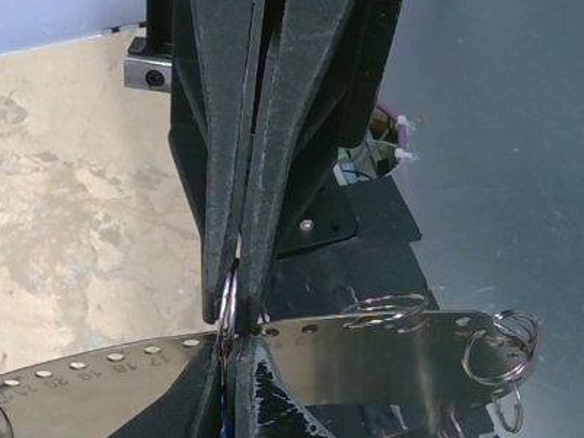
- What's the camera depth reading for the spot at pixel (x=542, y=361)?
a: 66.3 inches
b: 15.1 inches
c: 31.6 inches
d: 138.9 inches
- b
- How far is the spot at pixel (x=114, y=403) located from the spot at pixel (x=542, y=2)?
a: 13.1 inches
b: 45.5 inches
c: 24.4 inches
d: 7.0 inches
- c
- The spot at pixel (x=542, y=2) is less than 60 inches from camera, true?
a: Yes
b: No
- a
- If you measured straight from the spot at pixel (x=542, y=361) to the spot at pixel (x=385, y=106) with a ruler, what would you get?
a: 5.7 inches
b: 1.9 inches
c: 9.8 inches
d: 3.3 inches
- c
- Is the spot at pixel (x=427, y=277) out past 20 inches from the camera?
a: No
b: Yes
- a
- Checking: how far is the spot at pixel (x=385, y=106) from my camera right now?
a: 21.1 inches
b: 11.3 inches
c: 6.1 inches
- a
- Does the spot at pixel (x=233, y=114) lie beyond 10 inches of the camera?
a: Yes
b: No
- b
